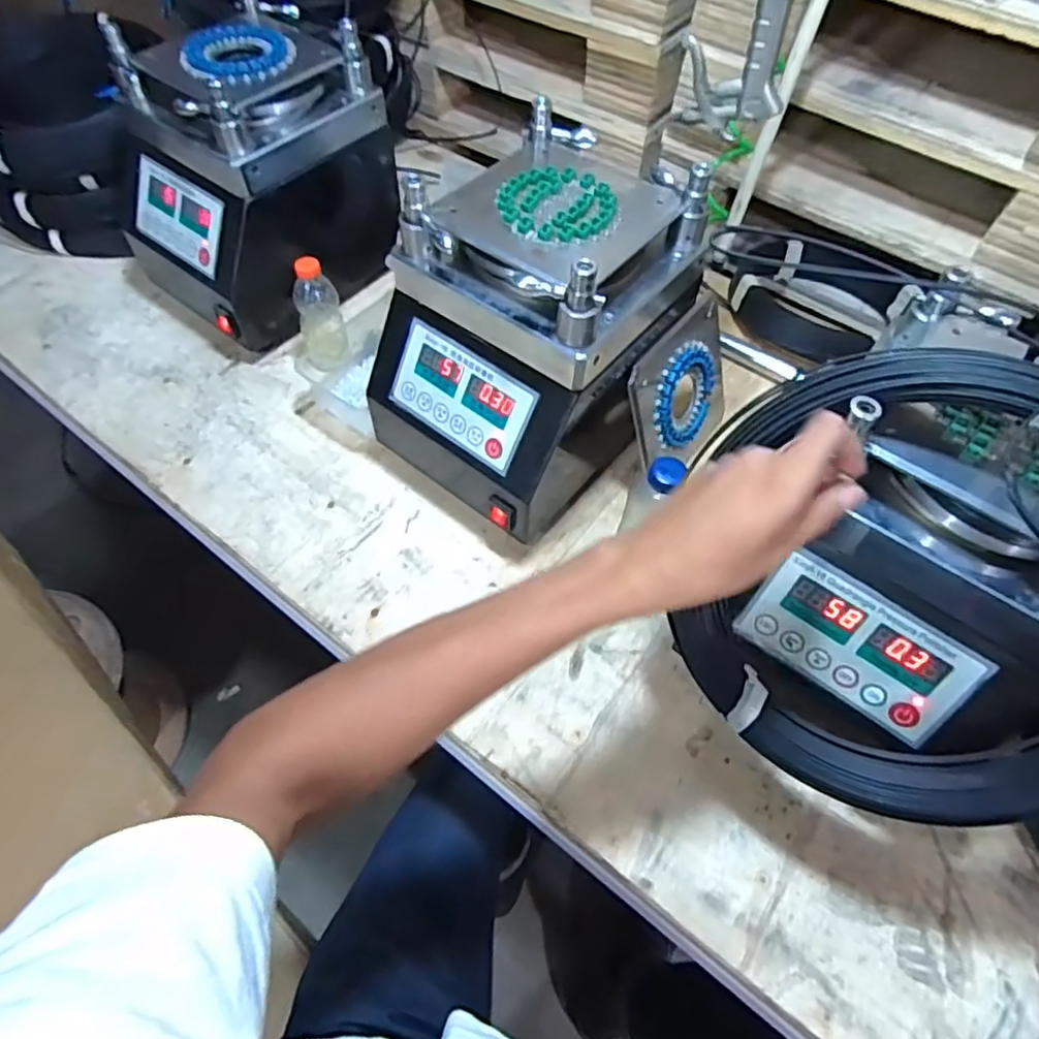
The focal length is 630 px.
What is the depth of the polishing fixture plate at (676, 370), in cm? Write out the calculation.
Edges: (710, 293), (642, 469)
Physical size ~ 20.6 cm
Apparent size = sqrt((710 - 642)**2 + (469 - 293)**2) = 189 px
Depth = focal length * physical size / apparent size = 630 * 20.6 / 189 = 68.7 cm
